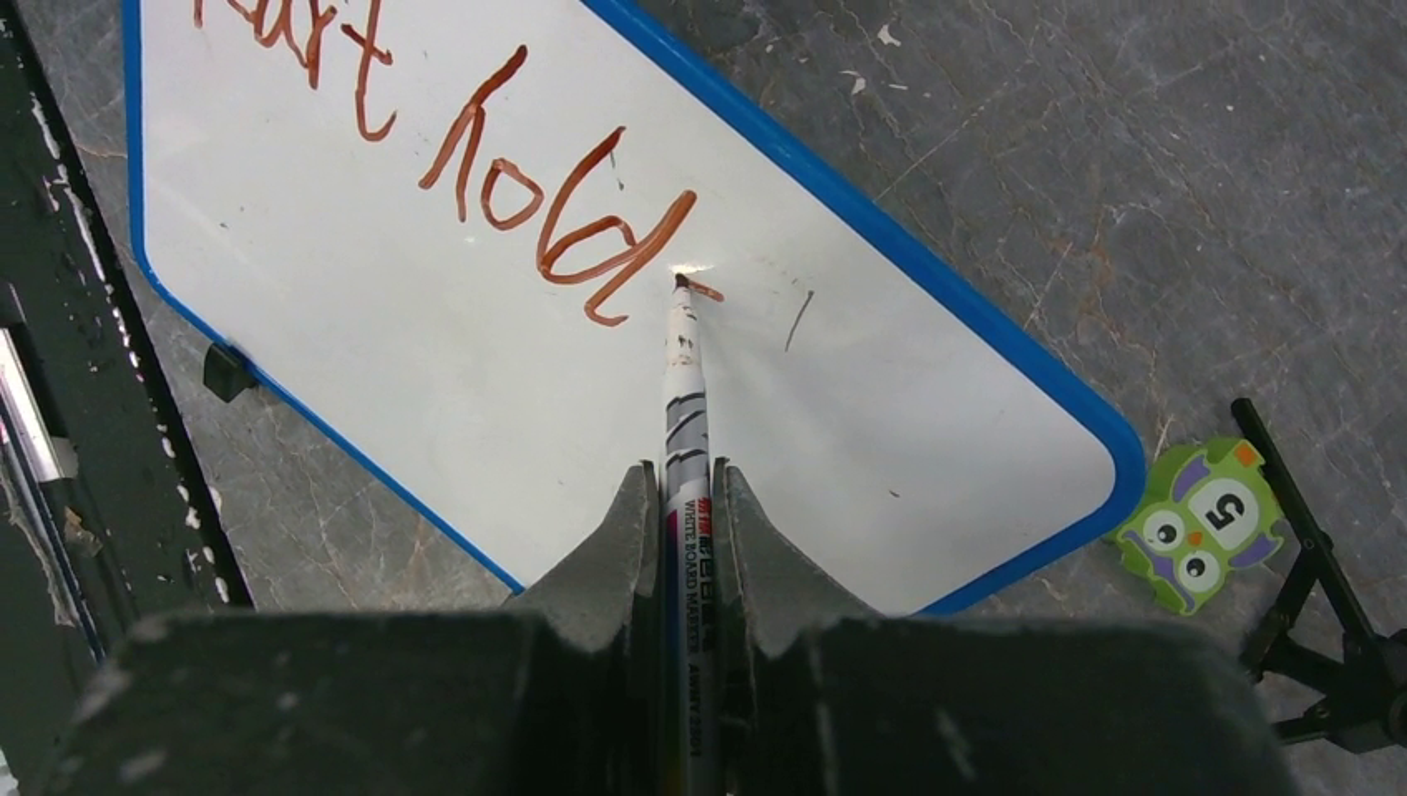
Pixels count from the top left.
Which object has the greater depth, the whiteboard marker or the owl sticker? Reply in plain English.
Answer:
It's the owl sticker.
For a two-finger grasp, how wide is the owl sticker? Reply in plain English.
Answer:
That'd be about 6.7 cm.
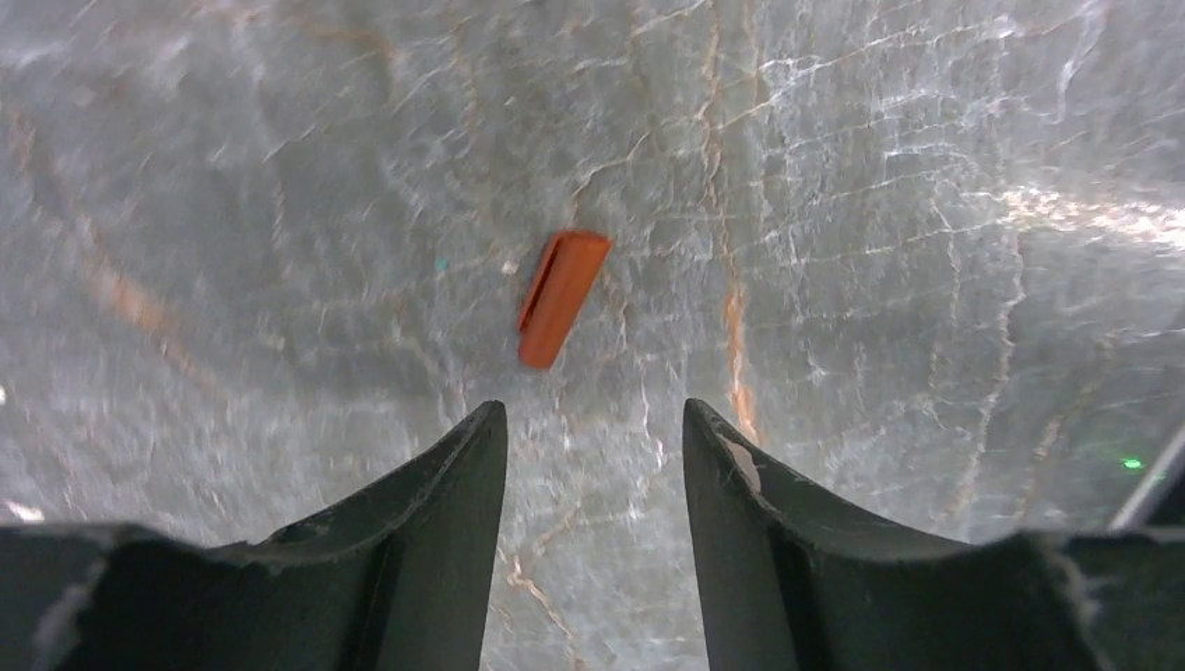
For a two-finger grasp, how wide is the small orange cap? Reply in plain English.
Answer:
That'd be about 1.5 cm.
